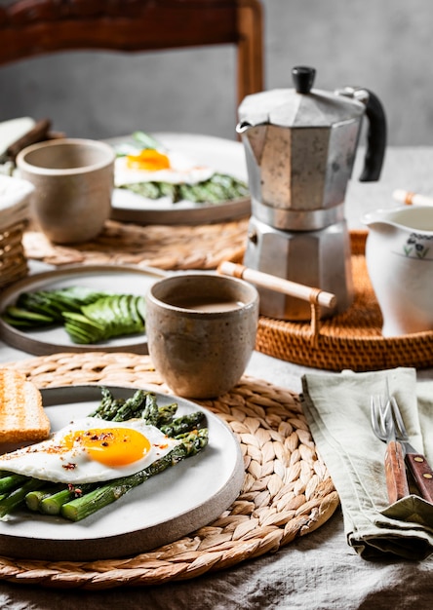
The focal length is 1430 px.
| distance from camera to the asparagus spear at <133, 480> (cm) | 93.3 |
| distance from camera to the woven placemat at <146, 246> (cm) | 134.7 |
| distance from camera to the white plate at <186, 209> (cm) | 137.7 |
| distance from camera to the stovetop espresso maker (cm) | 114.8 |
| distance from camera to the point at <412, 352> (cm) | 111.6 |
